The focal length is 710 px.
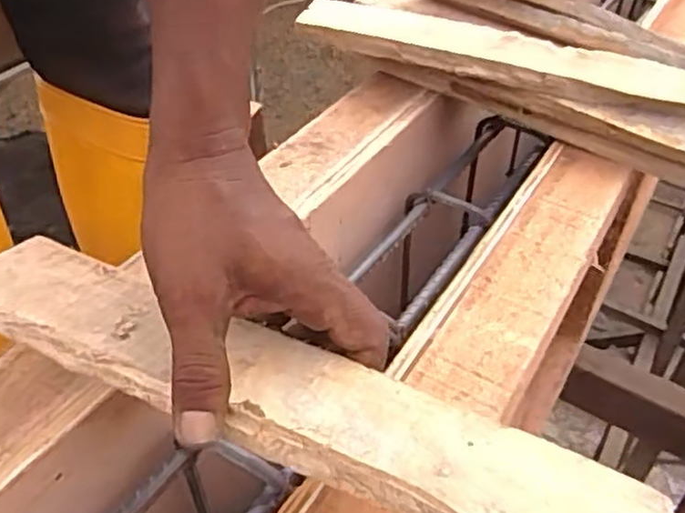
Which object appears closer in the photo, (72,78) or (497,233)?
(497,233)

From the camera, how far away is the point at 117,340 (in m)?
0.334

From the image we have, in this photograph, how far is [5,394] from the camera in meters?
0.374

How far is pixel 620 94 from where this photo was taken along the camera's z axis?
1.791 feet

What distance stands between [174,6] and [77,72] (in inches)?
10.67

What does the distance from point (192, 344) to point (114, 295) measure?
9.0 centimetres

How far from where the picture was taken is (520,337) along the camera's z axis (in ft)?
1.359

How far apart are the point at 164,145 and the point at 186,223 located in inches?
1.45

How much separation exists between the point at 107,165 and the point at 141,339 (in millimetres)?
272

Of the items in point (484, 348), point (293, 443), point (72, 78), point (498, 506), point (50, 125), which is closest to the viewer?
point (498, 506)

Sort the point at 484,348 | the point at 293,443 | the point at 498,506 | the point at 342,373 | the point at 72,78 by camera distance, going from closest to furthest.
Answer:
1. the point at 498,506
2. the point at 293,443
3. the point at 342,373
4. the point at 484,348
5. the point at 72,78

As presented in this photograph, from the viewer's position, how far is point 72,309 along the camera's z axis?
13.79 inches

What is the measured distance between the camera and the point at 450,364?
400mm

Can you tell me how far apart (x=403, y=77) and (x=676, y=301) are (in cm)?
184.5

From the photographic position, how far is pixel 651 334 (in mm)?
2239

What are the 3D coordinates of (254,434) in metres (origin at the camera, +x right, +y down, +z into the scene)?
(-0.035, 0.073, 0.300)

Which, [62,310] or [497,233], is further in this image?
[497,233]

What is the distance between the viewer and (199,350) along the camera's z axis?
0.959 feet

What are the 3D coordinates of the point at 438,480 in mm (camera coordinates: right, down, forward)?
(37, 85, 274)

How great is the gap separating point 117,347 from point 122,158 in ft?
0.872

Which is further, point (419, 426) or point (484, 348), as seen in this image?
point (484, 348)

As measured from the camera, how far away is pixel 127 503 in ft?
1.275

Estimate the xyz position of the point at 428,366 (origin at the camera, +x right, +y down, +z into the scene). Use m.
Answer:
(0.049, 0.061, 0.401)
